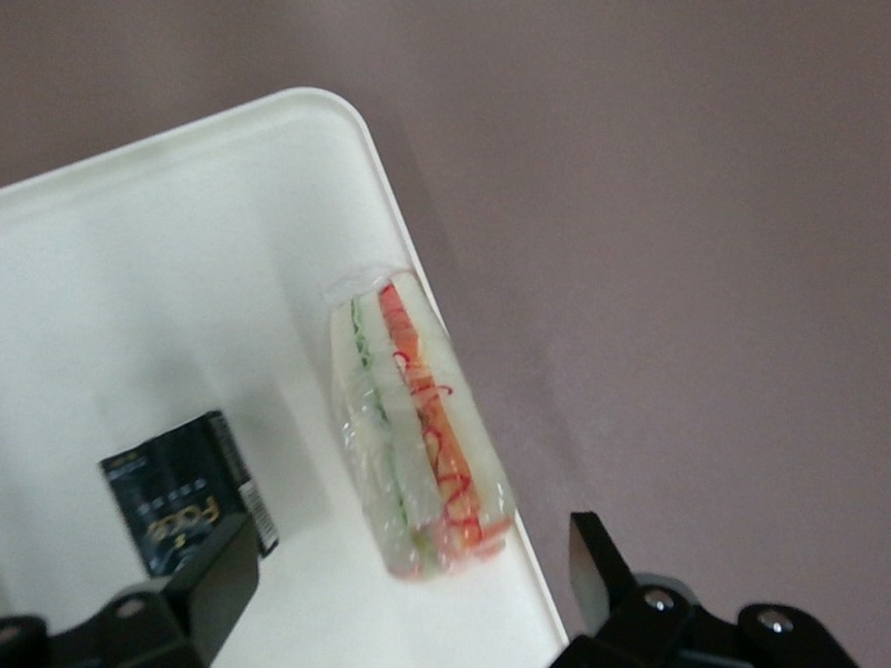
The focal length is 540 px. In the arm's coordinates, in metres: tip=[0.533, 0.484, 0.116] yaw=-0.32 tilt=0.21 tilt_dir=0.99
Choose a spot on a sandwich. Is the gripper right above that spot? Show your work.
Sandwich: at (419, 433)
Where the gripper would land: (421, 466)
Offset right in the picture ≈ -0.001 m
Offset up in the picture ≈ 0.015 m
Picture right, in the arm's axes = (cos(yaw), sin(yaw)) = (cos(-0.32), sin(-0.32)) = (0.949, -0.315)
Picture up, in the arm's axes = (-sin(yaw), cos(yaw)) = (0.315, 0.949)
Move = offset right × picture right + offset up × picture up = -0.001 × (0.949, -0.315) + 0.015 × (0.315, 0.949) = (0.004, 0.015) m
New position = tip + move = (0.533, 0.484) + (0.004, 0.015) = (0.537, 0.499) m
Distance to move = √(0.004² + 0.015²) = 0.016 m
Lined up (within 0.02 m)? 0.016 < 0.02, so yes
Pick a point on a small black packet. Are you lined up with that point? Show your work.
Small black packet: at (183, 493)
Where the gripper would land: (421, 466)
Offset right in the picture ≈ -0.111 m
Offset up in the picture ≈ -0.011 m
Picture right, in the arm's axes = (cos(yaw), sin(yaw)) = (cos(-0.32), sin(-0.32)) = (0.949, -0.315)
Picture up, in the arm's axes = (-sin(yaw), cos(yaw)) = (0.315, 0.949)
Move = offset right × picture right + offset up × picture up = -0.111 × (0.949, -0.315) + (-0.011) × (0.315, 0.949) = (-0.109, 0.025) m
New position = tip + move = (0.533, 0.484) + (-0.109, 0.025) = (0.424, 0.509) m
Distance to move = √((-0.109)² + 0.025²) = 0.112 m
Lined up (within 0.02 m)? 0.112 ≥ 0.02, so no
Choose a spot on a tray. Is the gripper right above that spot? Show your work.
Tray: at (169, 279)
Where the gripper would land: (421, 466)
Offset right in the picture ≈ -0.132 m
Offset up in the picture ≈ 0.095 m
Picture right, in the arm's axes = (cos(yaw), sin(yaw)) = (cos(-0.32), sin(-0.32)) = (0.949, -0.315)
Picture up, in the arm's axes = (-sin(yaw), cos(yaw)) = (0.315, 0.949)
Move = offset right × picture right + offset up × picture up = -0.132 × (0.949, -0.315) + 0.095 × (0.315, 0.949) = (-0.095, 0.132) m
New position = tip + move = (0.533, 0.484) + (-0.095, 0.132) = (0.438, 0.616) m
Distance to move = √((-0.095)² + 0.132²) = 0.163 m
Lined up (within 0.02 m)? 0.163 ≥ 0.02, so no
